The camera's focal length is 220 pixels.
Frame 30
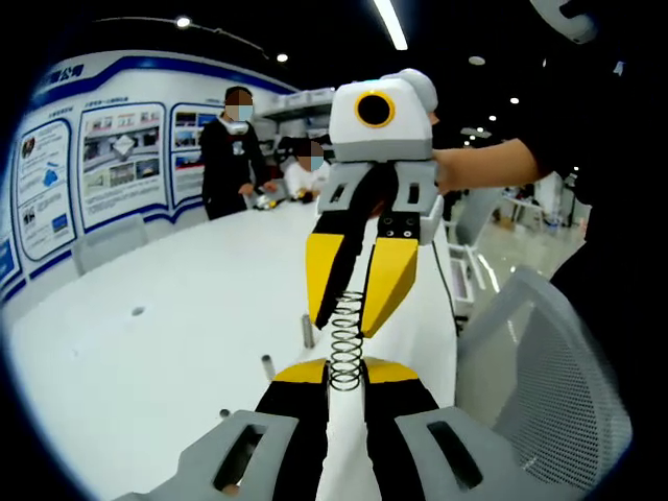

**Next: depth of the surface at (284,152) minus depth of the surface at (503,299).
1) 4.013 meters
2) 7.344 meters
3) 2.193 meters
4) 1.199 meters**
3) 2.193 meters

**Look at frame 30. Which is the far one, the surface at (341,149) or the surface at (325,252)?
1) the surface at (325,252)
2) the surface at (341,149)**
2) the surface at (341,149)

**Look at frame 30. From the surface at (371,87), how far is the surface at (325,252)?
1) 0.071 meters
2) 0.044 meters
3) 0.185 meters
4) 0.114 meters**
4) 0.114 meters

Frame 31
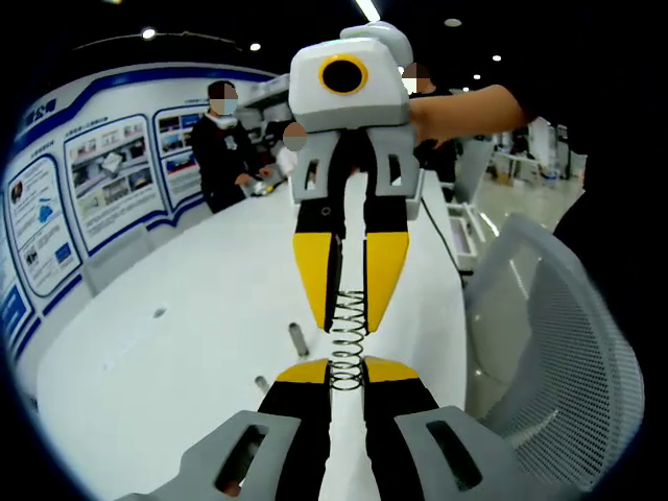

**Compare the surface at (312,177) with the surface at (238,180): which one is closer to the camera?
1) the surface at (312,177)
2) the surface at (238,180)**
1) the surface at (312,177)

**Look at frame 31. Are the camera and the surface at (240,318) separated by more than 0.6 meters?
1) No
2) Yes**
1) No

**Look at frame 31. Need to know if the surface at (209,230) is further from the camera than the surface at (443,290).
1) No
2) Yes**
2) Yes

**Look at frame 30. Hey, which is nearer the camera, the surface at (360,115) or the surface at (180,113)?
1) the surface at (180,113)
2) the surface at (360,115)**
2) the surface at (360,115)

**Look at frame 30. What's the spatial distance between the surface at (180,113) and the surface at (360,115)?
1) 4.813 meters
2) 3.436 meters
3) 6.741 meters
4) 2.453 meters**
4) 2.453 meters

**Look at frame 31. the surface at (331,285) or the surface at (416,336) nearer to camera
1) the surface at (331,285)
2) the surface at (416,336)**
1) the surface at (331,285)

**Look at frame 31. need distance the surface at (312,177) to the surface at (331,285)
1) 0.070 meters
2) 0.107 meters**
1) 0.070 meters

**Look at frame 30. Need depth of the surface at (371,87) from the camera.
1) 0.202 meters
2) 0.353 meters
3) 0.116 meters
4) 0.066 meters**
3) 0.116 meters

